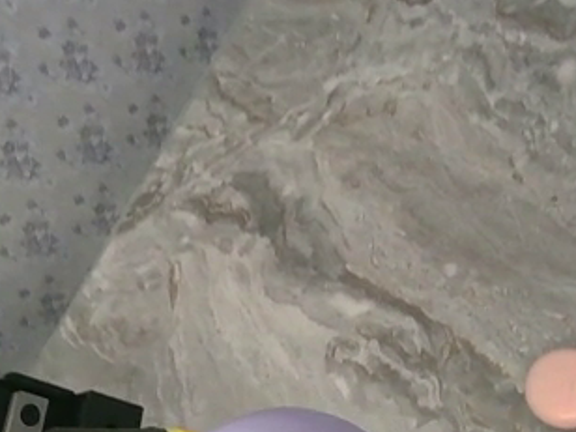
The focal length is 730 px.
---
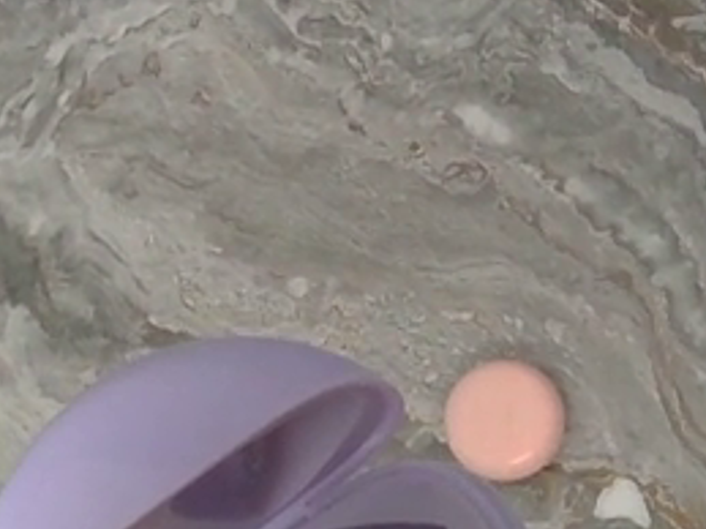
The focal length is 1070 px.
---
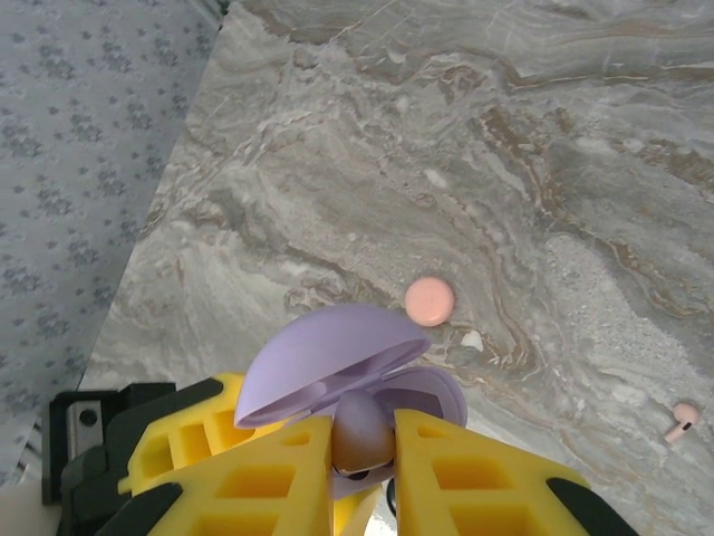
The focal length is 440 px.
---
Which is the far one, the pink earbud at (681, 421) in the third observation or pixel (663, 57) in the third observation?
The farther one is pixel (663, 57) in the third observation.
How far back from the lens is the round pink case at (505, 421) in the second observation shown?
The round pink case at (505, 421) in the second observation shown sits about 0.431 meters away.
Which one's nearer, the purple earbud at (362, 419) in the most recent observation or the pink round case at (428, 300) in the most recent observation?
The purple earbud, by the look of it.
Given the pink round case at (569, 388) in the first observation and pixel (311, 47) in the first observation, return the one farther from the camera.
Farther: pixel (311, 47) in the first observation
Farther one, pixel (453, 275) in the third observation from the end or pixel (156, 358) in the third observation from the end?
The farther one is pixel (156, 358) in the third observation from the end.
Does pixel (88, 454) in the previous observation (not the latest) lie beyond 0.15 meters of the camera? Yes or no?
no
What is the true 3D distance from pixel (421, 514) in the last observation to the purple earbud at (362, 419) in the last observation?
I get 0.034 meters.
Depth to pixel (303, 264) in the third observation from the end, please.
Estimated at 0.606 meters.
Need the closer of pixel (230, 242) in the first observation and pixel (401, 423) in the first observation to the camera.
Pretty sure it's pixel (401, 423) in the first observation.
